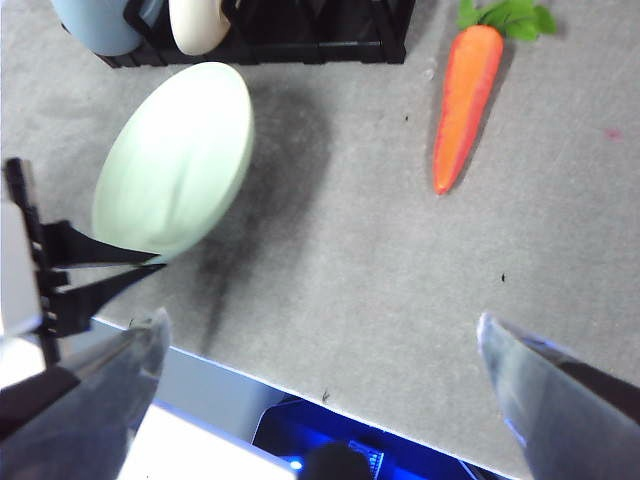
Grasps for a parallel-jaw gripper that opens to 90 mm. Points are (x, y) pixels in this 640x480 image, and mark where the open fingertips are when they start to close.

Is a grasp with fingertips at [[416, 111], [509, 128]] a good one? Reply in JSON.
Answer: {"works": true}

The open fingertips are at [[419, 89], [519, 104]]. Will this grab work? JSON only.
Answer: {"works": true}

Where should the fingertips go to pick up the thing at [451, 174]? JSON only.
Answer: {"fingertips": [[430, 115], [494, 124]]}

